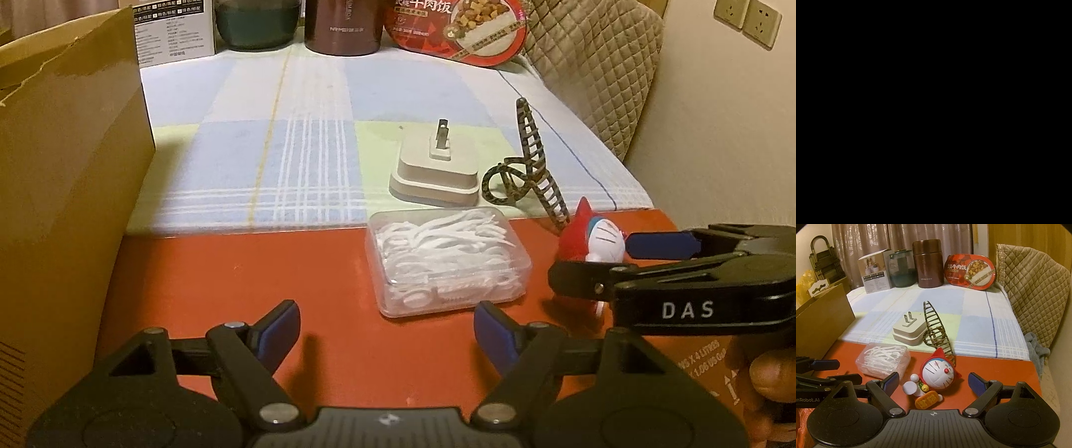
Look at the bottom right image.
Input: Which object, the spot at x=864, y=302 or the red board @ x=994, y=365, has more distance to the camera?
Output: That's the spot at x=864, y=302.
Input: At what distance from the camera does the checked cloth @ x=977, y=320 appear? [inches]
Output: 11.3 in from the camera.
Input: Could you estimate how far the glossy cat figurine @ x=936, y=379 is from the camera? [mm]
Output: I'd say 146 mm.
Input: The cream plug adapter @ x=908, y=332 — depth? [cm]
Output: About 23.1 cm from the camera.
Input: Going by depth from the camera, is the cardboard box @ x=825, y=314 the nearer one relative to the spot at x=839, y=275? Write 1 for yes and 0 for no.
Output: 1
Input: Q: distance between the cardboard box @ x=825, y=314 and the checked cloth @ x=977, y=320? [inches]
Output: Close to 15.2 in.
